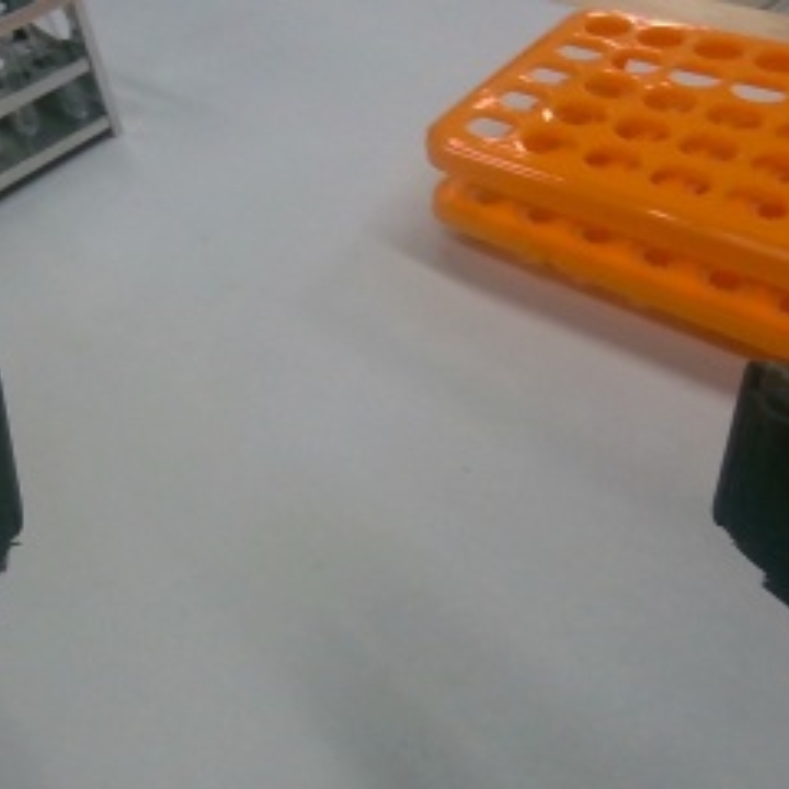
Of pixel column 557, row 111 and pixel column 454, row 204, pixel column 557, row 111 is higher.
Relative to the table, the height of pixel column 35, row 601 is 0 mm.
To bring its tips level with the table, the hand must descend 92 mm.
